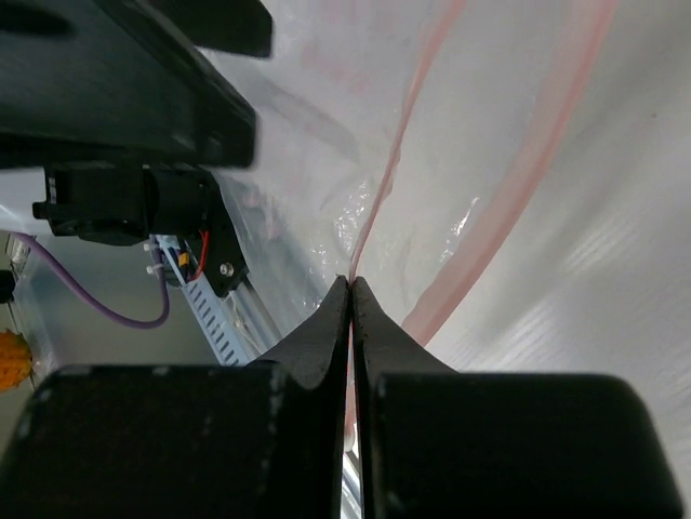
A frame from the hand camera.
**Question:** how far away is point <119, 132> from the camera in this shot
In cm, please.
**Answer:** 7.9

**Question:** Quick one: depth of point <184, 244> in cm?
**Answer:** 44.2

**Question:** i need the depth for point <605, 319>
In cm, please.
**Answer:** 24.2

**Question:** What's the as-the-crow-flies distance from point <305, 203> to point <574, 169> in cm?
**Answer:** 22.2

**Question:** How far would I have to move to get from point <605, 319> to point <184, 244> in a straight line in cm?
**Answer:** 37.8

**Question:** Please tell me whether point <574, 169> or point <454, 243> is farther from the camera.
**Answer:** point <454, 243>

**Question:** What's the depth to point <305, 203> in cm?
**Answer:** 38.7

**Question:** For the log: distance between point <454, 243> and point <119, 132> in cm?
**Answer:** 25.1

